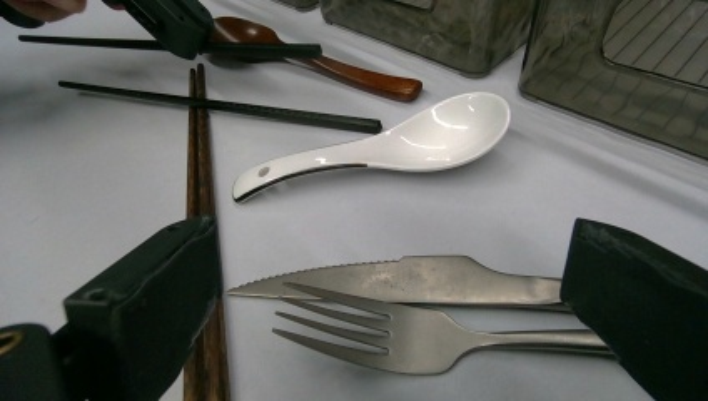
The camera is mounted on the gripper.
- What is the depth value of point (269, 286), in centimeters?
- 15 centimeters
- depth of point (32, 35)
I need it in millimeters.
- 351 millimeters
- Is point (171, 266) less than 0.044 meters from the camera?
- no
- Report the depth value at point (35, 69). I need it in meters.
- 0.31 meters
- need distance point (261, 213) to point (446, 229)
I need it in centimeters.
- 9 centimeters
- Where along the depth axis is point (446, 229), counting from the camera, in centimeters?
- 15 centimeters
